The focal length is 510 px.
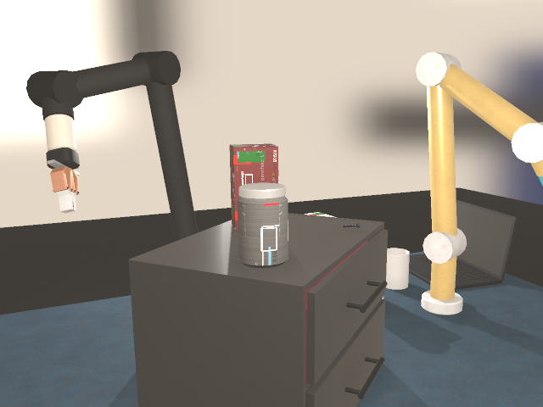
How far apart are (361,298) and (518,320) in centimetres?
64.6

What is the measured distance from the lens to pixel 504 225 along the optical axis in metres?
1.605

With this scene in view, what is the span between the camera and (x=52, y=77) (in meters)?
1.099

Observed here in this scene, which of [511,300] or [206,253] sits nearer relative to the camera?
[206,253]

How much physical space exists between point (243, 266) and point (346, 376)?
0.904 feet

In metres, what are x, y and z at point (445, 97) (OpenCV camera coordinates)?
(0.450, -0.275, 1.298)

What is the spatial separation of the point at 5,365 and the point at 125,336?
259mm

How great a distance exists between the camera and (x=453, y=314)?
1361 millimetres

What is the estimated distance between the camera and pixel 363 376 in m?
0.970

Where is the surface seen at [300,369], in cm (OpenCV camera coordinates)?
(4.1, 23.4, 72.1)

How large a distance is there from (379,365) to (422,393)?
0.138 metres

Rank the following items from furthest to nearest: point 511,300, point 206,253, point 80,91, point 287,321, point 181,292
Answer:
point 511,300 → point 80,91 → point 206,253 → point 181,292 → point 287,321

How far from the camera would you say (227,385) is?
786 mm

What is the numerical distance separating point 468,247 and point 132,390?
48.24 inches

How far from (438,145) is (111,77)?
818 mm

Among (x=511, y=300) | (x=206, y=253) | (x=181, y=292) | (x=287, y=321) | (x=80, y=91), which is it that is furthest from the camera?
(x=511, y=300)

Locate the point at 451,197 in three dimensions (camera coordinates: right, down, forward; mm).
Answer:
(479, -15, 1332)

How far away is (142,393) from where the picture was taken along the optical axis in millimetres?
872

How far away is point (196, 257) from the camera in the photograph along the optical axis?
842 millimetres

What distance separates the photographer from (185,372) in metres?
0.821

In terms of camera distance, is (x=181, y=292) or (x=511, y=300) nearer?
(x=181, y=292)

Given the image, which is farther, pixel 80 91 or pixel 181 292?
pixel 80 91

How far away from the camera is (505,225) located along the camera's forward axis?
160.1 cm
